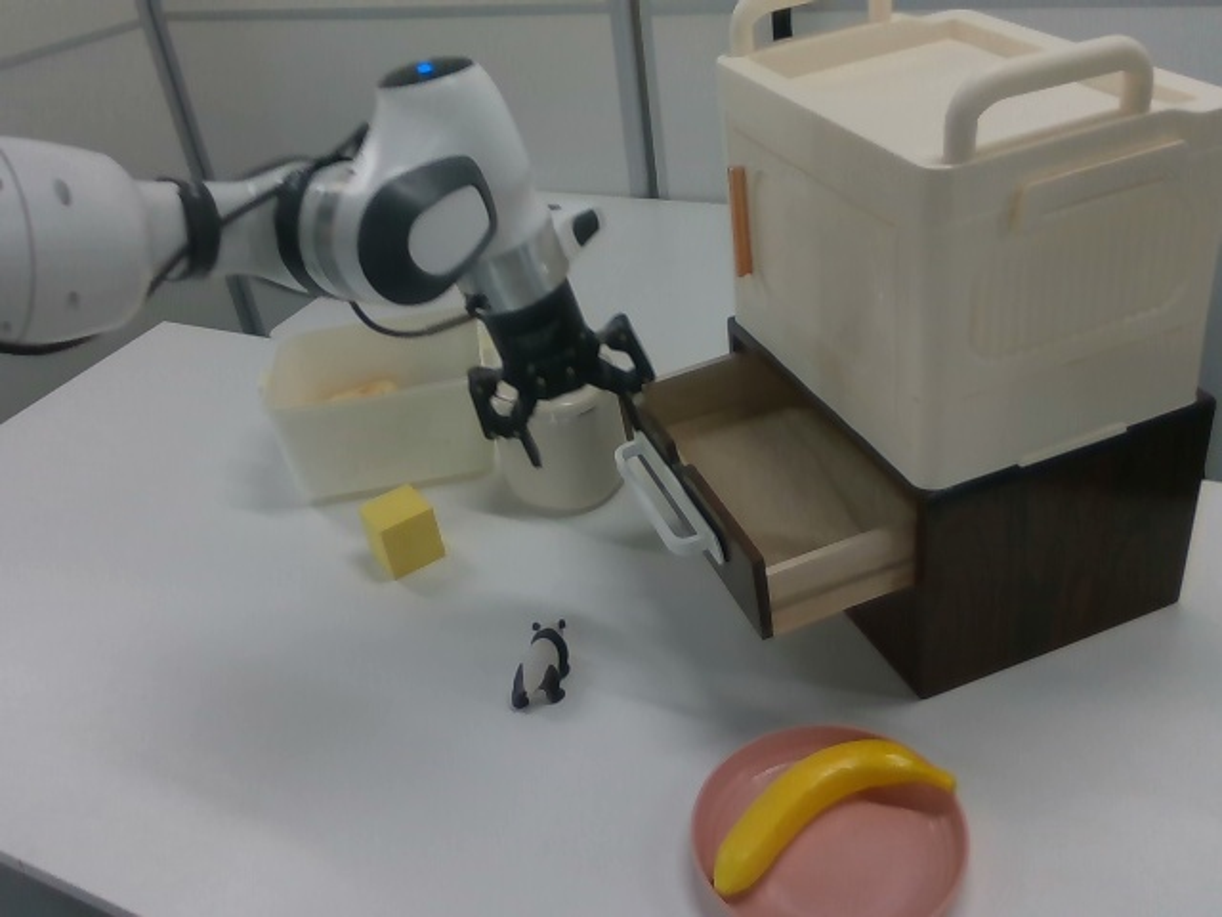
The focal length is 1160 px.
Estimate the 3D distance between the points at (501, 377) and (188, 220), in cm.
28.1
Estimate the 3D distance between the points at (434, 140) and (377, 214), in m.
0.070
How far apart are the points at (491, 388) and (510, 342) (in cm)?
6.7
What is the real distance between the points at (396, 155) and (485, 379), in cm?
23.2
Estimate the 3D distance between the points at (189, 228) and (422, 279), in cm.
15.3
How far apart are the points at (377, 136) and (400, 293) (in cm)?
10.4
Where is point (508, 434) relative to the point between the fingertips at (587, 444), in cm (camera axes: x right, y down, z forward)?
-6.5, -0.8, -2.7
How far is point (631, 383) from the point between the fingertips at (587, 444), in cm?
7.4
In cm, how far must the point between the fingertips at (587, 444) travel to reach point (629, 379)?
7.4
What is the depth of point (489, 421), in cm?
95.6
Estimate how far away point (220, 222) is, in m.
0.771
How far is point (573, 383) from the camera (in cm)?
94.7
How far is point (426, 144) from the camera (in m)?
0.761
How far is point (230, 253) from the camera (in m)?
0.783
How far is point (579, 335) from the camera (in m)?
0.910
